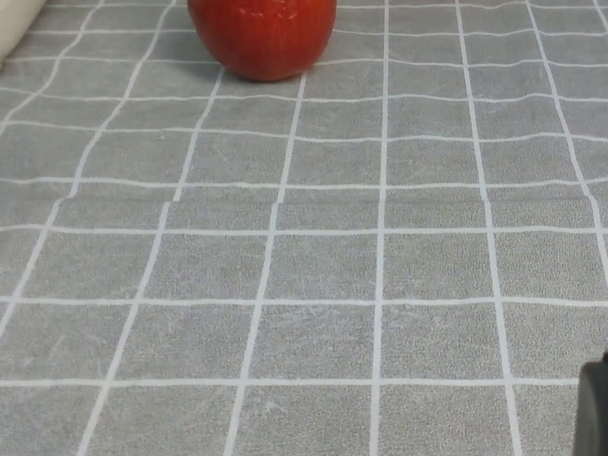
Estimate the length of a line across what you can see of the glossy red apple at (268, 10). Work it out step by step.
Real size ≈ 8.2 cm
Edge pixels: (188, 10), (335, 10)
Size in pixels = 335 - 188 = 147 px
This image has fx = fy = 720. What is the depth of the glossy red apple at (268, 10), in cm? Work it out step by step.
Distance = focal length * real size / size in pixels = 720 * 8.2 / 147 = 40.2 cm
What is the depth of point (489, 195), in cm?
35.4
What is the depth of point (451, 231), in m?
0.333
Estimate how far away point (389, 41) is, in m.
0.476
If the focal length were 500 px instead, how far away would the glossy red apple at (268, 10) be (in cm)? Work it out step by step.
Distance = focal length * real size / size in pixels = 500 * 8.2 / 147 = 27.9 cm
